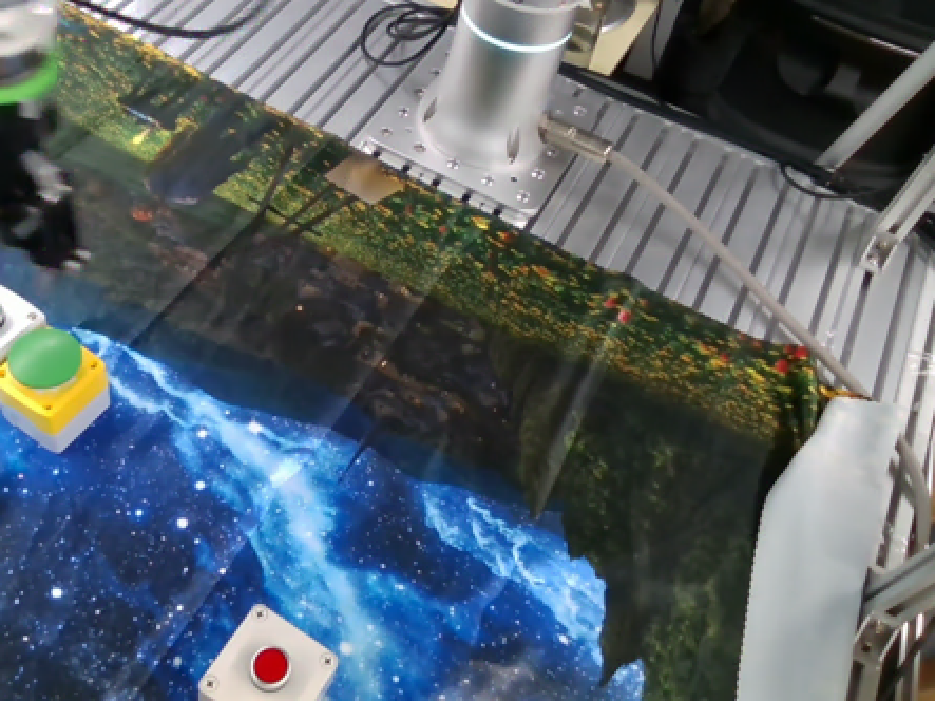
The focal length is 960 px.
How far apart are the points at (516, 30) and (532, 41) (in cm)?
2.3
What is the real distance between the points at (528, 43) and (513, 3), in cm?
5.1
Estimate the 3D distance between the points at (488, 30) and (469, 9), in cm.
3.5
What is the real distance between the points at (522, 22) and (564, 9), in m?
0.045
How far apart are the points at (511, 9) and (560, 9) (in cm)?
5.0
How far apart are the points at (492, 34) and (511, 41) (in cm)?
2.1
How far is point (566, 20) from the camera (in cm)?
100.5
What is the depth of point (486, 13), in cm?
100.7
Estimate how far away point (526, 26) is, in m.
0.996
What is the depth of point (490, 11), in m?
1.001
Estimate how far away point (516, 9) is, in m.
0.983
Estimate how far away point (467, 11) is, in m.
1.036
